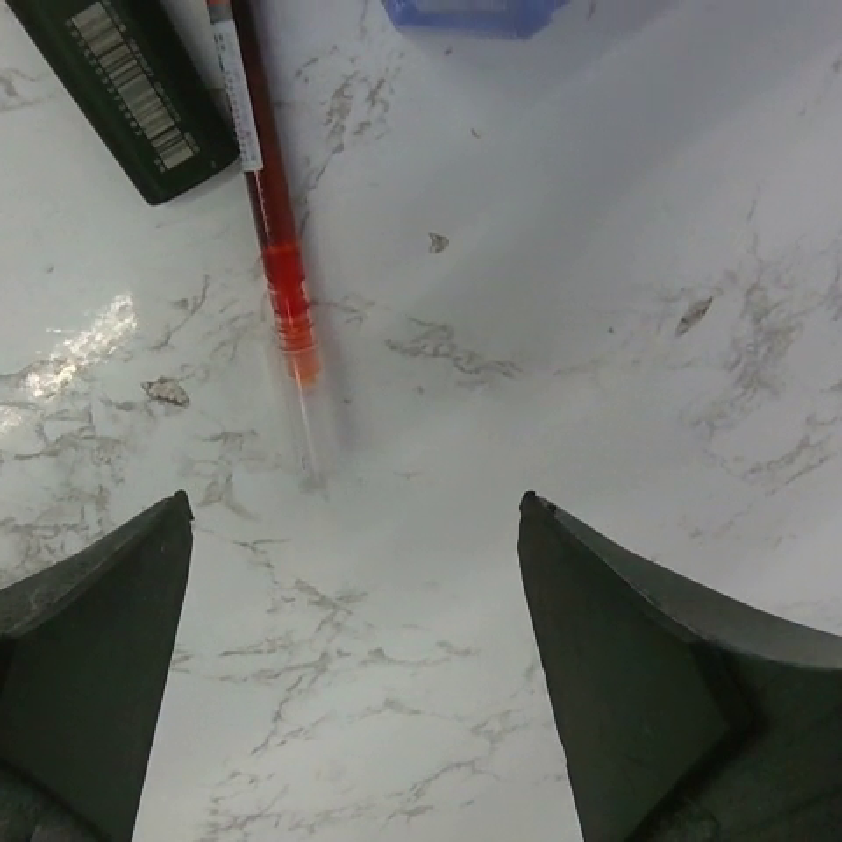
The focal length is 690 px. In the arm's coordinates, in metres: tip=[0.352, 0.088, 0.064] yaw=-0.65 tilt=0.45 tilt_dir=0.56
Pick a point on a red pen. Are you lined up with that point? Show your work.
Red pen: at (288, 306)
Going straight down, the gripper lands at: (323, 416)
Error right in the picture ~ -0.009 m
Error up in the picture ~ 0.035 m
Picture right, in the arm's axes = (cos(yaw), sin(yaw)) = (cos(-0.65), sin(-0.65)) = (0.796, -0.605)
Picture up, in the arm's axes = (-sin(yaw), cos(yaw)) = (0.605, 0.796)
Move = error right * picture right + error up * picture up = -0.009 * (0.796, -0.605) + 0.035 * (0.605, 0.796) = (0.014, 0.033) m
Goal = tip + move = (0.352, 0.088) + (0.014, 0.033) = (0.366, 0.121) m
Distance to move = sqrt(0.014**2 + 0.033**2) = 0.036 m
Lined up (within 0.02 m)? 0.036 >= 0.02, so no
